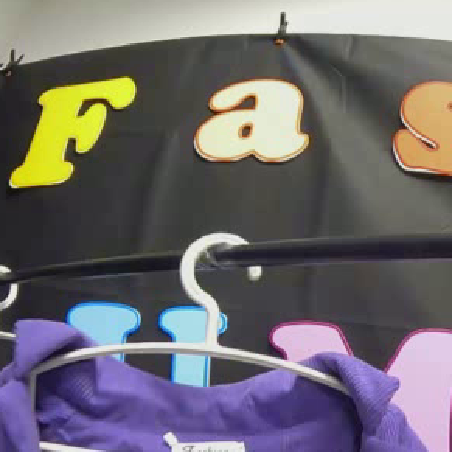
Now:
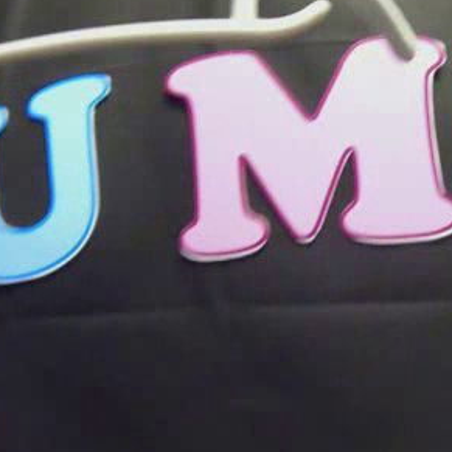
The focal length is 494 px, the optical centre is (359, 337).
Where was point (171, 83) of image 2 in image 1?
[274, 337]
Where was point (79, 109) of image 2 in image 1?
[202, 338]
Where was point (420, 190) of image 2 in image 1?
[437, 451]
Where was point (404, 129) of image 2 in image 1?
[435, 408]
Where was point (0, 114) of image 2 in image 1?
[134, 315]
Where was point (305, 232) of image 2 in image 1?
out of view
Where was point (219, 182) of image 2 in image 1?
hidden
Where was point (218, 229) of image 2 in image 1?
out of view
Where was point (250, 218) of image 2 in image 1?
out of view
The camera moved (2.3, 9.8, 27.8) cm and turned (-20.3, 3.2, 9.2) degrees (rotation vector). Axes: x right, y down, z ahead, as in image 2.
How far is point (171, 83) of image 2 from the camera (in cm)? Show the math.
Match in image 1: (274, 337)
Lens distortion: too large to triangulate
Estimated depth ~ 51.3 cm
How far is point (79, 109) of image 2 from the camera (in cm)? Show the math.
Match in image 1: (202, 338)
Lens distortion: too large to triangulate
Estimated depth ~ 51.1 cm
